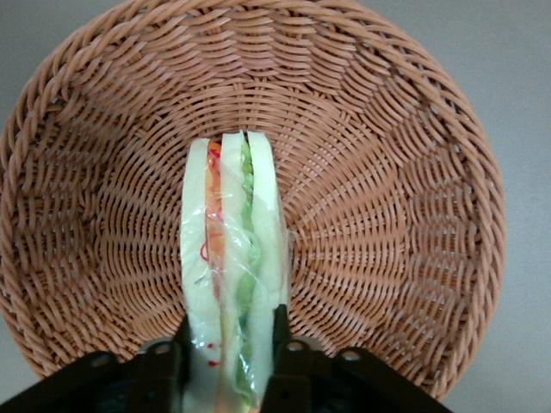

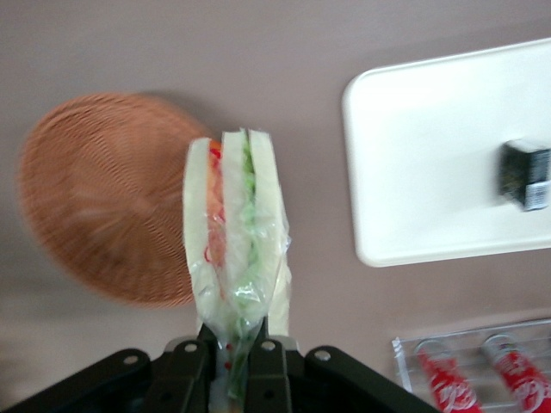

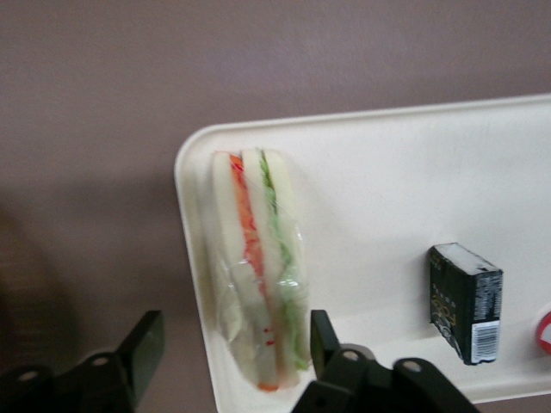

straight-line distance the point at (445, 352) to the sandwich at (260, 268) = 22.2 centimetres
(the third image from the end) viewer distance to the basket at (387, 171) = 21.6 centimetres
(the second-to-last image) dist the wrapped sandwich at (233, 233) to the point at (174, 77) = 32.0 centimetres
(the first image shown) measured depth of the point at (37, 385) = 9.5 centimetres
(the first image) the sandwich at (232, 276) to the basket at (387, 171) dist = 13.1 centimetres
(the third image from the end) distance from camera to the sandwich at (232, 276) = 13.7 centimetres
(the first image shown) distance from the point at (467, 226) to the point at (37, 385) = 20.2 centimetres
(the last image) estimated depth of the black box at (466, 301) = 23.2 centimetres
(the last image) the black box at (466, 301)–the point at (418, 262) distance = 5.1 centimetres
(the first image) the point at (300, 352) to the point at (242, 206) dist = 6.5 centimetres
